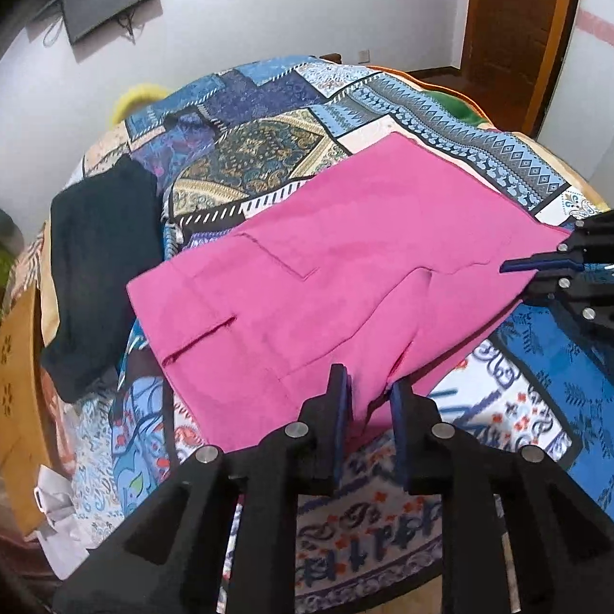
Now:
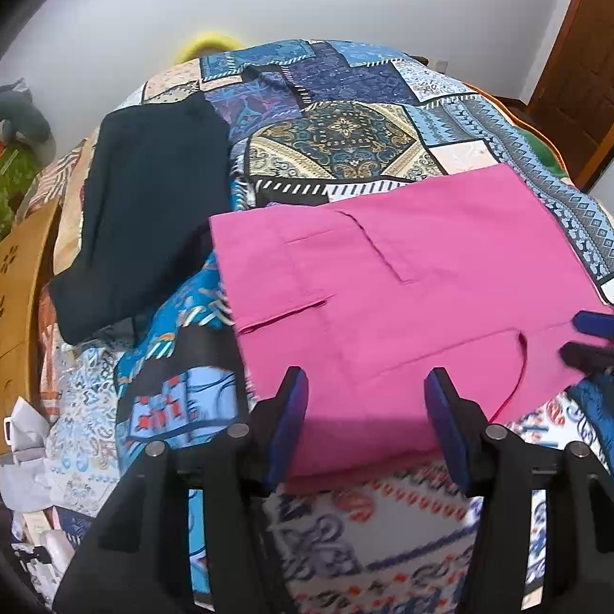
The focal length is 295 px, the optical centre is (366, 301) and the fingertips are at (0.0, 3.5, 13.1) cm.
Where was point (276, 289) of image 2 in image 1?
[188, 319]
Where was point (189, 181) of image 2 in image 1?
[130, 237]
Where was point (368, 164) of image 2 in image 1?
[276, 173]
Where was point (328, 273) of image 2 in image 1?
[232, 292]
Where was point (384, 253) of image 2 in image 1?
[281, 257]
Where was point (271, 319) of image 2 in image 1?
[187, 345]
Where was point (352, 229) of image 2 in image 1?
[248, 246]
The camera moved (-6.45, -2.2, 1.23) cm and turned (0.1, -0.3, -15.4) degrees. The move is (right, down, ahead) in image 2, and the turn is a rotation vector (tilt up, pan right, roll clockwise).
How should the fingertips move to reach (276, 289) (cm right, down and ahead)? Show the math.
Same point in image 1: (188, 319)
Lens distortion: too large to triangulate
Depth ≈ 15.7 cm
Right of the camera ≈ -5.0 cm
Down from the camera ≈ -0.6 cm
Offset = (right, down, depth) − fingertips = (-5.0, -0.6, 15.7) − (0.0, 3.5, 13.1) = (-5.0, -4.1, 2.6) cm
Between the fingers? no
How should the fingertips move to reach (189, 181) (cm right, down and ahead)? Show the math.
Same point in image 1: (130, 237)
Lens distortion: too large to triangulate
Depth ≈ 23.8 cm
Right of the camera ≈ -17.7 cm
Down from the camera ≈ -12.0 cm
Offset = (right, down, depth) − fingertips = (-17.7, -12.0, 23.8) − (0.0, 3.5, 13.1) = (-17.7, -15.5, 10.7) cm
Between the fingers? no
